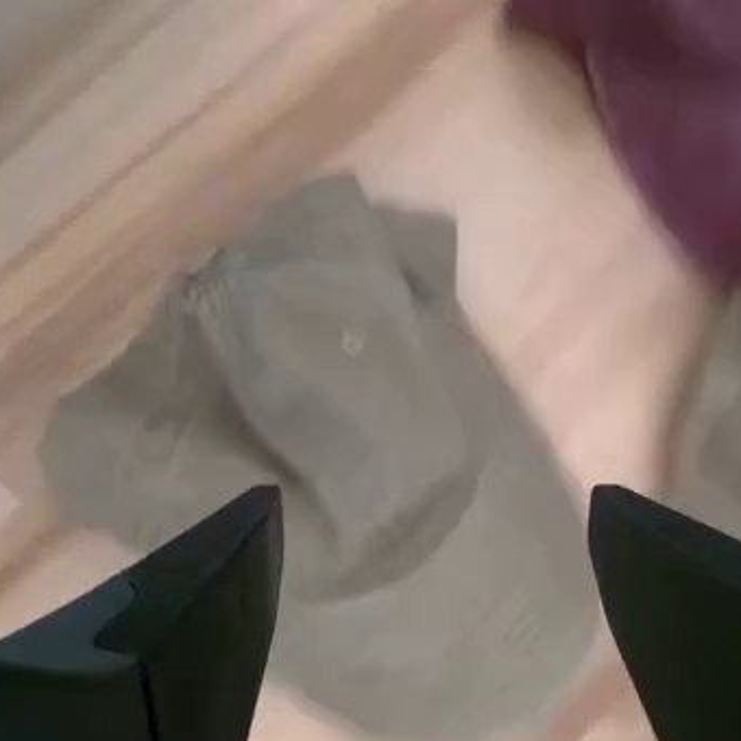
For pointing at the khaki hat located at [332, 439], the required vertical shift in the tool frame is down.
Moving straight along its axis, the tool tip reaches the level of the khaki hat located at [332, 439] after 12.3 cm.
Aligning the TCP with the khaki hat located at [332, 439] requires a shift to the left.
